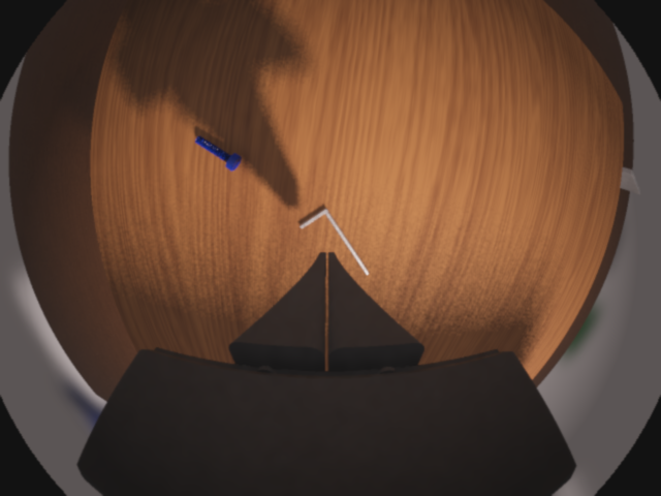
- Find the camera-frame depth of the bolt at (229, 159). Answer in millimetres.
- Somewhere near 126 mm.
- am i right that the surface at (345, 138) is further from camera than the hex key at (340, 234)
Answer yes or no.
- No.
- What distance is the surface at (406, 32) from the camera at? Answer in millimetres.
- Close to 103 mm.
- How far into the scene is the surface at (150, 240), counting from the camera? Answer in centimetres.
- Approximately 15.3 cm.
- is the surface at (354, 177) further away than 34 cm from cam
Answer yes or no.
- No.
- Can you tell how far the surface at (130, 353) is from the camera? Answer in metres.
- Somewhere near 1.453 m.
